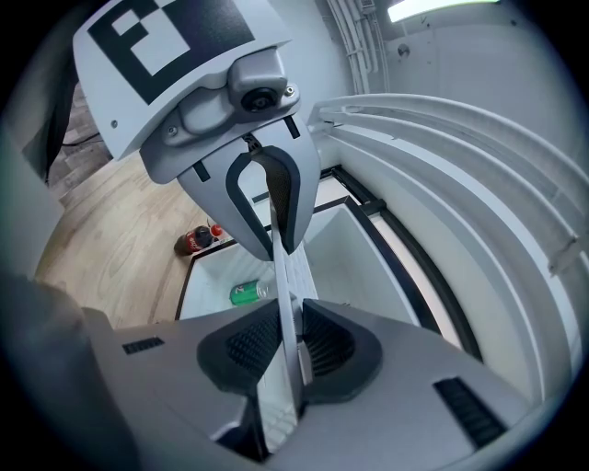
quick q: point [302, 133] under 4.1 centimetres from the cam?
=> no
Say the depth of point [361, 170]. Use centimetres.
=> Its depth is about 130.1 centimetres.
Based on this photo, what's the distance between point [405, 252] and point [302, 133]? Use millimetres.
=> Somewhere around 1096 millimetres.
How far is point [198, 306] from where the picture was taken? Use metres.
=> 0.280 metres from the camera.
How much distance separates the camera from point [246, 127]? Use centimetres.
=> That's 8.3 centimetres.
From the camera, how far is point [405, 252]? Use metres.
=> The depth is 0.837 metres.
